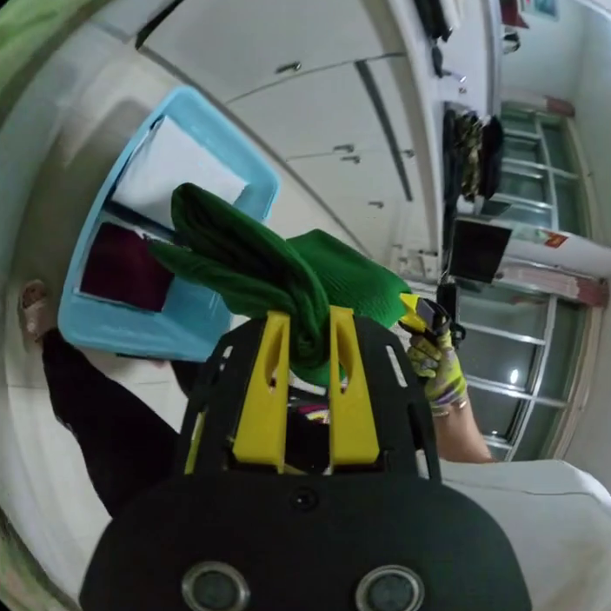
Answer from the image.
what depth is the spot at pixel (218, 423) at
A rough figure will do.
0.07 meters.

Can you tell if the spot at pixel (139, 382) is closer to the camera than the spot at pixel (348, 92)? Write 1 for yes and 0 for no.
0

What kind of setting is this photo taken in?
It is taken indoors, in a room with white cabinets, a pale floor and paned windows.

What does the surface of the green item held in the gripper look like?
It looks like soft fabric with folds and a fine ribbed texture in places.

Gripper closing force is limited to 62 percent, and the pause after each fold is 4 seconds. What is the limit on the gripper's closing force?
62 percent

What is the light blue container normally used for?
It is normally used for storing or carrying things such as folded clothes.

